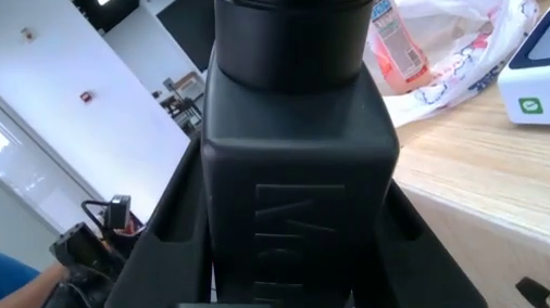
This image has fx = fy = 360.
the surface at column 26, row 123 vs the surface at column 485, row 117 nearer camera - the surface at column 485, row 117
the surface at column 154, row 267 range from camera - 0.07 m
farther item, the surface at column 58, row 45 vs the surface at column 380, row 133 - the surface at column 58, row 45
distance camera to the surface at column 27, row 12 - 2.66 m
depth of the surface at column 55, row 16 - 2.71 m
